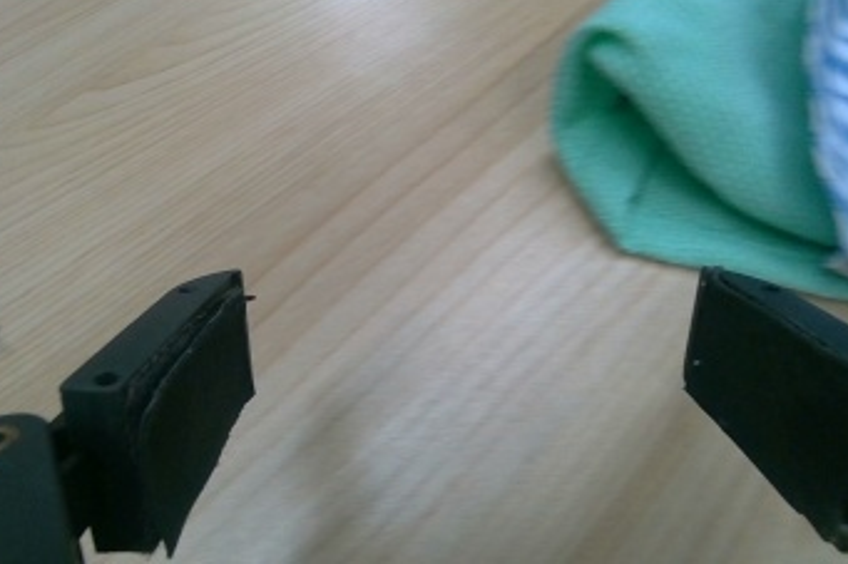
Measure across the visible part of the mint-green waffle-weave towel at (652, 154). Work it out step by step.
Physical span ≈ 6.4 cm
Edges: (569, 171), (808, 123)
Apparent span = sqrt((808 - 569)^2 + (171 - 123)^2) = 244 px
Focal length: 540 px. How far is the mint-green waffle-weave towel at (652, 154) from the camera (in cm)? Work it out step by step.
Depth = focal length * physical span / apparent span = 540 * 6.4 / 244 = 14.2 cm
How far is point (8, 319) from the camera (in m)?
0.146
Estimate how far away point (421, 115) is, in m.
0.166
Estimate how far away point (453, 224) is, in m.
0.148
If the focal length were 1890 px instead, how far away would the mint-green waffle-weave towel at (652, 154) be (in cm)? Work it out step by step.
Depth = focal length * physical span / apparent span = 1890 * 6.4 / 244 = 49.6 cm
